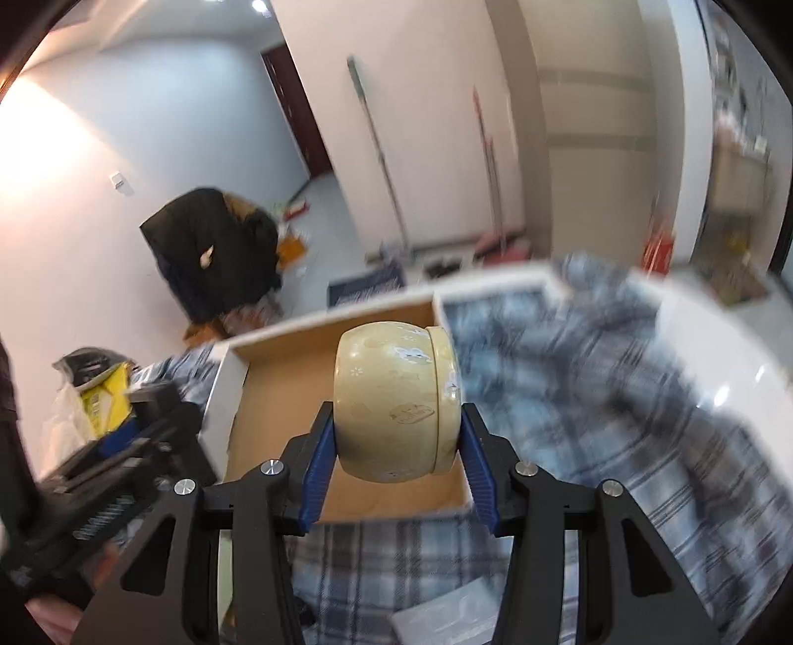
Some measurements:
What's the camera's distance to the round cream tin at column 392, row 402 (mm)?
Depth: 97 mm.
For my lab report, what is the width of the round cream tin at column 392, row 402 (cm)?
Probably around 4.4 cm.
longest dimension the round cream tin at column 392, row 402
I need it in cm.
6.2 cm or so.
